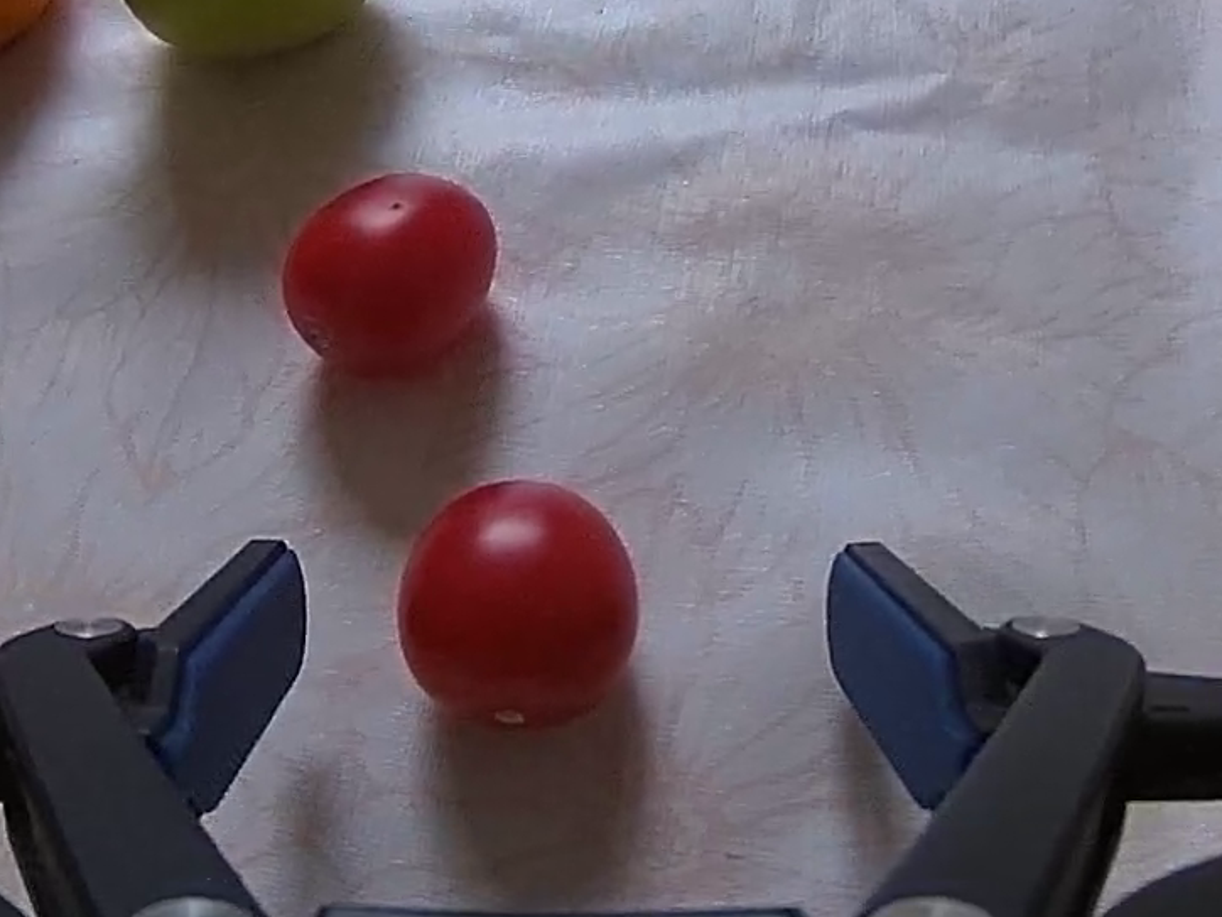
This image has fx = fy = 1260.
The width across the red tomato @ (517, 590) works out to 1.2 in.
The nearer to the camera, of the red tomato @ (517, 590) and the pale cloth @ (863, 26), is the red tomato.
